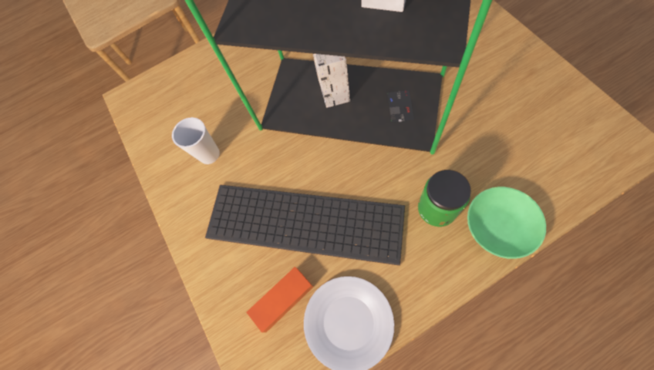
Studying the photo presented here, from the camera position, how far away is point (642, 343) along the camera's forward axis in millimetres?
1274

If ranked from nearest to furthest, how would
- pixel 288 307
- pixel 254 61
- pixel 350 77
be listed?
pixel 288 307 < pixel 350 77 < pixel 254 61

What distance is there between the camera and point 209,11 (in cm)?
213.1

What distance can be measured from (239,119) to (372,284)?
20.82 inches

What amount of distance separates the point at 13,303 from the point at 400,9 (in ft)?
6.59

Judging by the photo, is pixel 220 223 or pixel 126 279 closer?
pixel 220 223

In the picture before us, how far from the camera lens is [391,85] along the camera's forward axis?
89.5 centimetres

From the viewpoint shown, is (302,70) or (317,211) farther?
(302,70)

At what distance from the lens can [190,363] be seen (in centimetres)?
142.1

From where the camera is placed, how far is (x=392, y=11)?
23.64 inches

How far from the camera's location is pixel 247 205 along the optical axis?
81.2 centimetres

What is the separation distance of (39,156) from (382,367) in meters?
2.00

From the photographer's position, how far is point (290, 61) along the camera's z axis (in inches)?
37.81

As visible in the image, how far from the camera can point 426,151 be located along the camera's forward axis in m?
0.83

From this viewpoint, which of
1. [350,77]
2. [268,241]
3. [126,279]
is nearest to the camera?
[268,241]

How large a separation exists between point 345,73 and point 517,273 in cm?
111.6

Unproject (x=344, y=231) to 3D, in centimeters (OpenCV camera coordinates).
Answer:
(3.7, 10.0, 76.5)

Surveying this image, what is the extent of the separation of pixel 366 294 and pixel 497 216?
12.61 inches

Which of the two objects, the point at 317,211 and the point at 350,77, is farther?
the point at 350,77

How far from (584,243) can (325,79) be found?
1.29 meters

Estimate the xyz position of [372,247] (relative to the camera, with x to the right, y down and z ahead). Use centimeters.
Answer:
(9.5, 13.2, 74.7)

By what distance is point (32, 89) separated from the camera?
6.767 ft

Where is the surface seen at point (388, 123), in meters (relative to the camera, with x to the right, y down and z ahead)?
(0.148, -0.148, 0.857)
